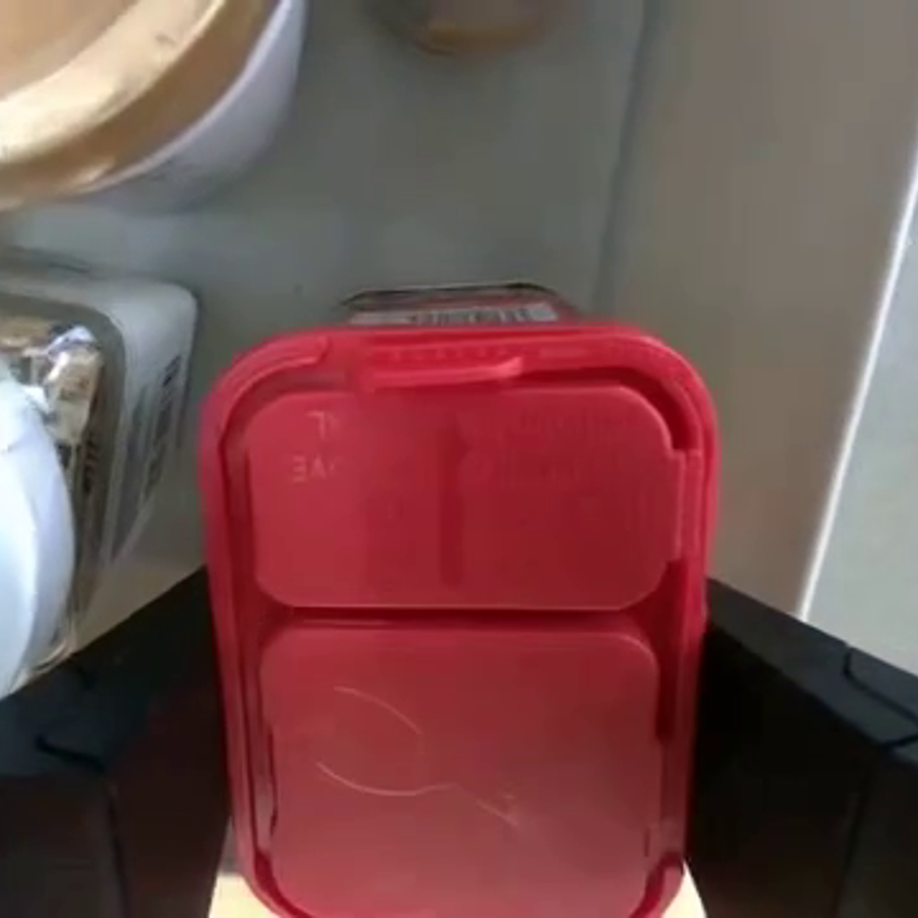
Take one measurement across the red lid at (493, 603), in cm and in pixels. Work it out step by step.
Actual size ≈ 4.7 cm
Endpoints: (212, 603), (707, 603)
Size in pixels = 707 − 212 = 495 px
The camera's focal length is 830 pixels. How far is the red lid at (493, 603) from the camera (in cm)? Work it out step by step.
Depth = focal length × actual size / size in pixels = 830 × 4.7 / 495 = 7.9 cm
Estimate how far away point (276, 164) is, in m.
0.159
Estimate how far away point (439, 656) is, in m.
0.079
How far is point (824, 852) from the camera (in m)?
0.071
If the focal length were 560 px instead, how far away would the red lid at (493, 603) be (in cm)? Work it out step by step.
Depth = focal length × actual size / size in pixels = 560 × 4.7 / 495 = 5.3 cm
